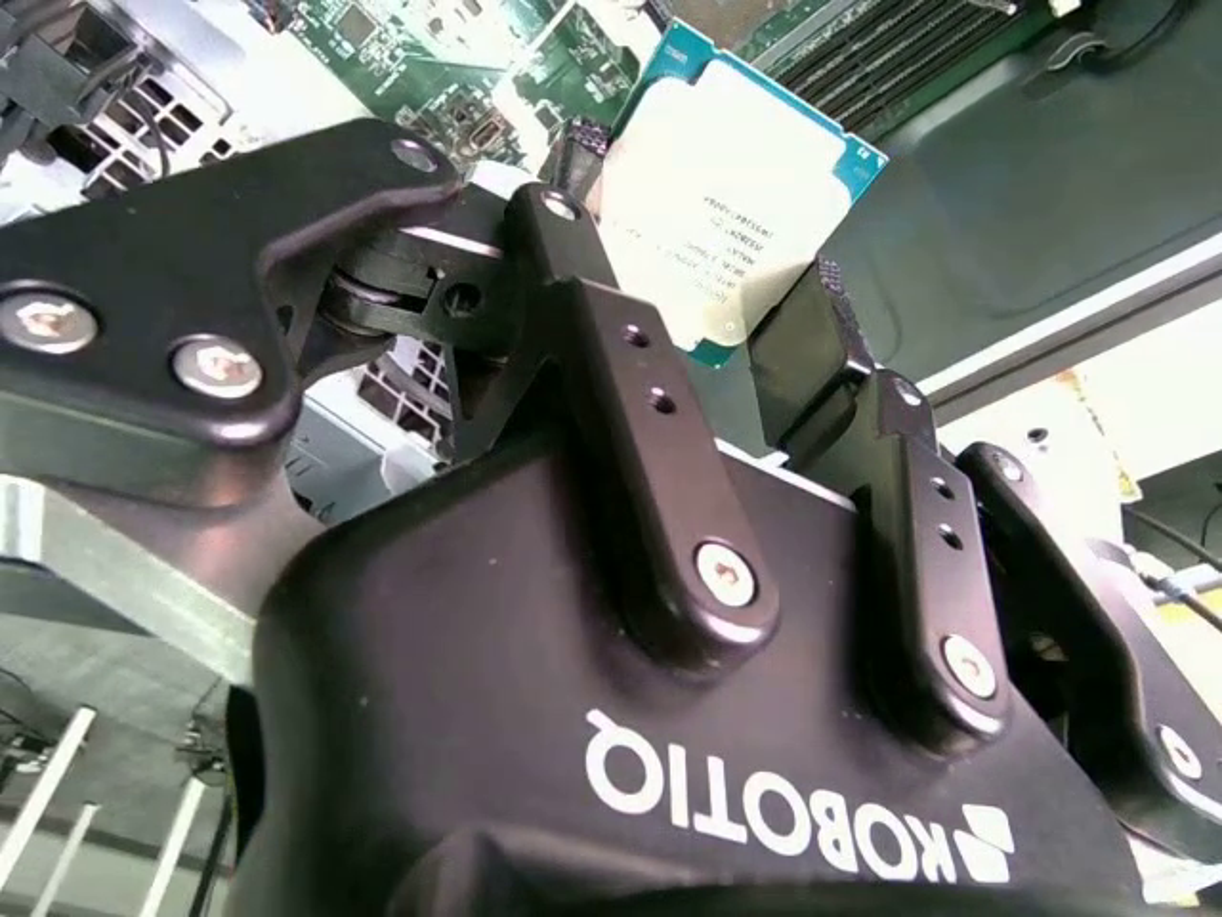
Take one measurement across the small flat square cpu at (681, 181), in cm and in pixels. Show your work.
Physical size ≈ 4.1 cm
Endpoints: (612, 135), (803, 264)
Apparent size = √((803 - 612)² + (264 - 135)²) = 230 px
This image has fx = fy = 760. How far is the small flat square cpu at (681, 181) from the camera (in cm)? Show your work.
Depth = focal length · physical size / apparent size = 760 · 4.1 / 230 = 13.5 cm
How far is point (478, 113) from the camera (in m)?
0.308
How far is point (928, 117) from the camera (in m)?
0.299
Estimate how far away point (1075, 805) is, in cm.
7.2
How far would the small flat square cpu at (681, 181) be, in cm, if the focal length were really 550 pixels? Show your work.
Depth = focal length · physical size / apparent size = 550 · 4.1 / 230 = 9.8 cm
